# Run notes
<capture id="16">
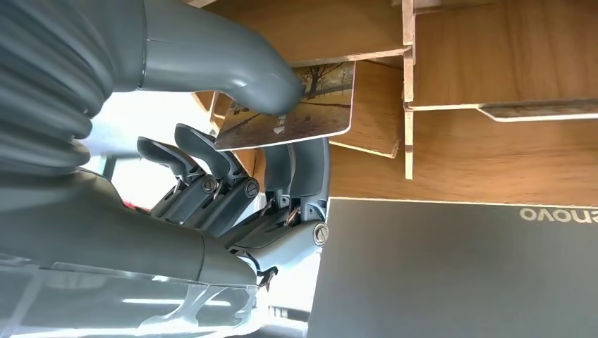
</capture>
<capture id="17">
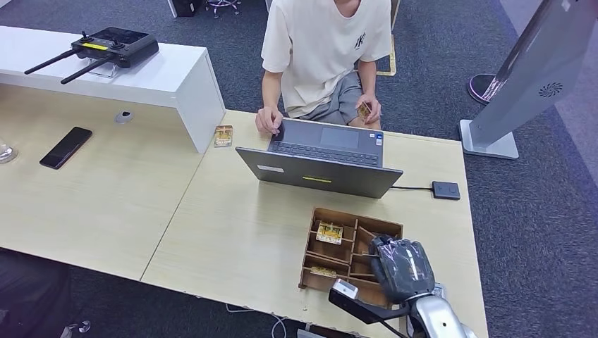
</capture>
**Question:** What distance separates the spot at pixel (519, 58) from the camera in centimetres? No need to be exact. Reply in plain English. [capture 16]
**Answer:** Looks like 13 cm.

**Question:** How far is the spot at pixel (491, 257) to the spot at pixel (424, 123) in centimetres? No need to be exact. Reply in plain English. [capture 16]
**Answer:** I get 12 cm.

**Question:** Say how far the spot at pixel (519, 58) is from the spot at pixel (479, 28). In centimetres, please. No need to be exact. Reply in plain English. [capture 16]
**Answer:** They're about 2 cm apart.

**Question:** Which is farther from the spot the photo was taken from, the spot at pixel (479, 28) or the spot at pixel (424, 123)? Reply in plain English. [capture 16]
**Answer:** That's the spot at pixel (424, 123).

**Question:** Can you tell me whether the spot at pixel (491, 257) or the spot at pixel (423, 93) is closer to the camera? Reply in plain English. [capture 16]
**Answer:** The spot at pixel (423, 93), I think.

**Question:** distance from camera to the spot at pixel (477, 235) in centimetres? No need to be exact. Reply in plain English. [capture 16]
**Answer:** About 23 cm.

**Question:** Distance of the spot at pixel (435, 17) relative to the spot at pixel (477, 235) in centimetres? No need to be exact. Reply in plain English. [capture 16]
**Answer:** It's about 17 cm.

